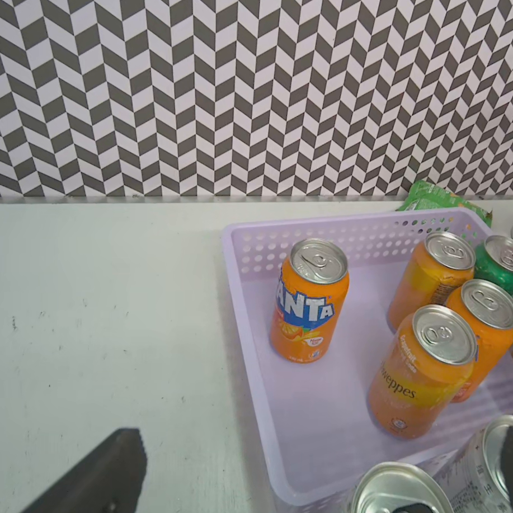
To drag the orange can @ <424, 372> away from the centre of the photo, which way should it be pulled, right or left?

right

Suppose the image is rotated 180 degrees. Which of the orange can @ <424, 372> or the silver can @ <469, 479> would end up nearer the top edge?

the silver can

